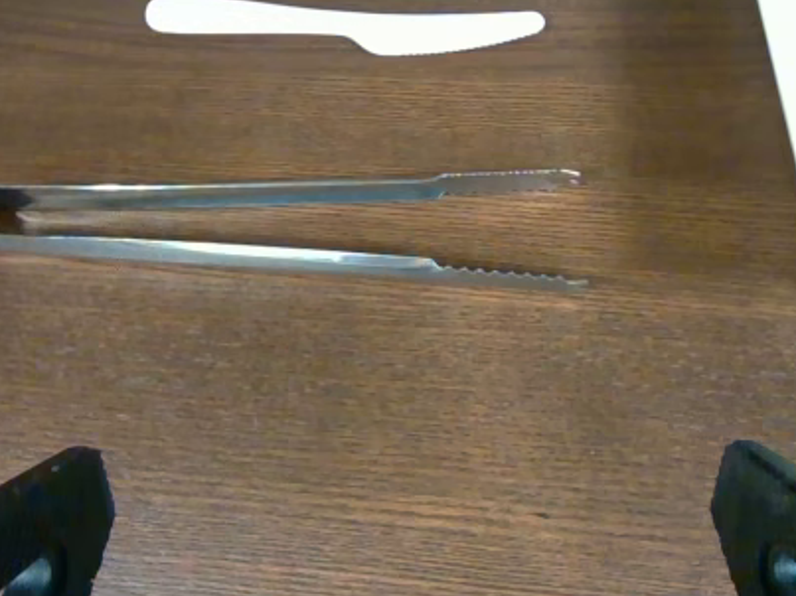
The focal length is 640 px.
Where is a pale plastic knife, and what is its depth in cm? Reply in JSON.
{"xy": [396, 34], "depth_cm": 26.9}
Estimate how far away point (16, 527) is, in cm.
7.4
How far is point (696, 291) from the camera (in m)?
0.21
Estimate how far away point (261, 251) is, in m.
0.23
